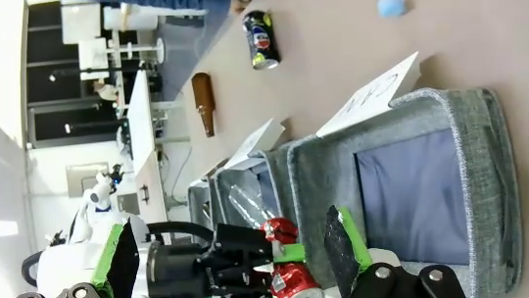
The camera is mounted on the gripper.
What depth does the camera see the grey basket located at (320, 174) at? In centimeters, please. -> Estimated at 51.6 cm.
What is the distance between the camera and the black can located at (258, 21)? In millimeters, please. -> It's about 678 mm away.
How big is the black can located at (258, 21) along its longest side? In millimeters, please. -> Looks like 119 mm.
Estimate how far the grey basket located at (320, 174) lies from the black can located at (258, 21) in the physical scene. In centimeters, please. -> 33.8 cm or so.
